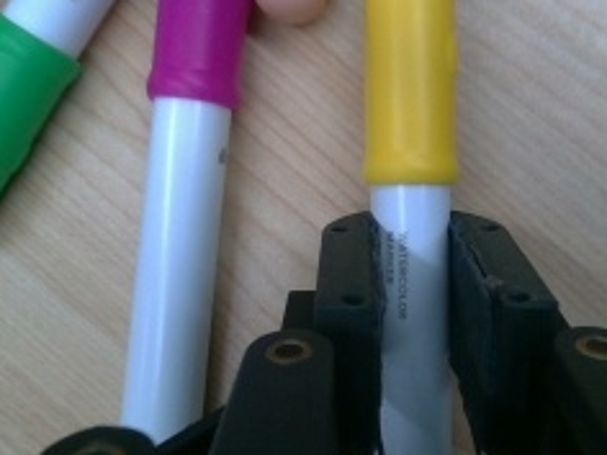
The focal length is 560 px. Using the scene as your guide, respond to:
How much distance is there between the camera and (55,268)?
12.2cm

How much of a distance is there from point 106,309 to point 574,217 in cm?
9.7

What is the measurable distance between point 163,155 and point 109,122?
2.4 centimetres

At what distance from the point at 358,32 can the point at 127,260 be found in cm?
6.7

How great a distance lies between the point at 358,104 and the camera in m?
0.11

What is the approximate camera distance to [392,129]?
0.263 ft

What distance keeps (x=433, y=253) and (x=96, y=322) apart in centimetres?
7.5

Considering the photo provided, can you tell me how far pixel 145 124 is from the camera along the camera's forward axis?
118 mm

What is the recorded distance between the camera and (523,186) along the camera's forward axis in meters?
0.11

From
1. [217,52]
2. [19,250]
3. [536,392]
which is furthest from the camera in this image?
[19,250]

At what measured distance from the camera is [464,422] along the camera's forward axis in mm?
111

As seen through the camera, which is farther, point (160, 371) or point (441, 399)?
point (160, 371)

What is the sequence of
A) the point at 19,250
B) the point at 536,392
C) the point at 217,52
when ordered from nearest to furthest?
the point at 536,392
the point at 217,52
the point at 19,250

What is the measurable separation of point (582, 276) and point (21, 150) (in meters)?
0.11

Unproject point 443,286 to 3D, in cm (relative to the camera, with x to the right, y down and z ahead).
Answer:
(2.1, 0.9, 8.3)

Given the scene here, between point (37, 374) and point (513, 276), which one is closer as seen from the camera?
point (513, 276)

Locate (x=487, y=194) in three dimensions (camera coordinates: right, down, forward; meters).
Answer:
(0.037, -0.007, 0.109)

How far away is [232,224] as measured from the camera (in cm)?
11.7

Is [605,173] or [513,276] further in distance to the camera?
[605,173]

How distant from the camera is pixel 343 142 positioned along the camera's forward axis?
4.45 inches

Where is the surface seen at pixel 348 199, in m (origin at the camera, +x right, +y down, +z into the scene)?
(0.009, -0.006, 0.113)

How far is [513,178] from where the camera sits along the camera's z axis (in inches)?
4.26
